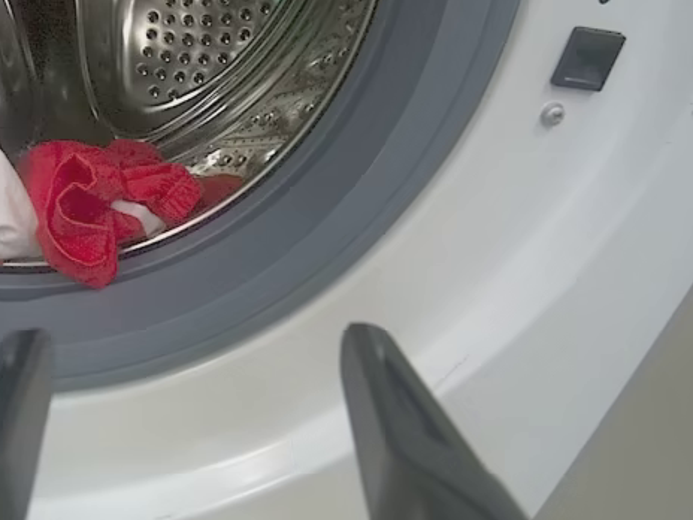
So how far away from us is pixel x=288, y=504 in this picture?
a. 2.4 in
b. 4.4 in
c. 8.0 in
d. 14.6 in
d
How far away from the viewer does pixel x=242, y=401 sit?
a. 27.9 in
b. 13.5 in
b
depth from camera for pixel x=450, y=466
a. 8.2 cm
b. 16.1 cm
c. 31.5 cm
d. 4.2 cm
a
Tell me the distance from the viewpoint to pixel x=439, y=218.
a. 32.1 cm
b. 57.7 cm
a
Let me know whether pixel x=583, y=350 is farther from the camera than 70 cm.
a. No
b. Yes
a
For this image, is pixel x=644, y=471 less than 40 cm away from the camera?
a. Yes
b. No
b
